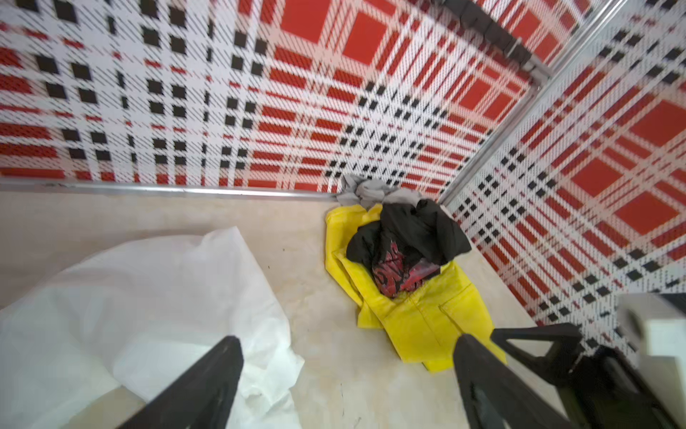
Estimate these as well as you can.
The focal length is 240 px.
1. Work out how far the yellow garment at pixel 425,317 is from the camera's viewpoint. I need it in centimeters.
43.5 centimeters.
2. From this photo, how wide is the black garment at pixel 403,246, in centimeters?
17.5 centimeters.
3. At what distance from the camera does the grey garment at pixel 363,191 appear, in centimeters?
66.5 centimeters.
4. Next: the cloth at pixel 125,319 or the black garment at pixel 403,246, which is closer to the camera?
The cloth.
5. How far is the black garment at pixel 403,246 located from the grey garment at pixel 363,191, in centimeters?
23.5 centimeters.
